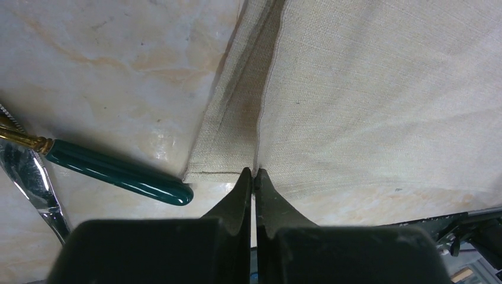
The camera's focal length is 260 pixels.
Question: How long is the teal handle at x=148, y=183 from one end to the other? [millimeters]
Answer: about 80 millimeters

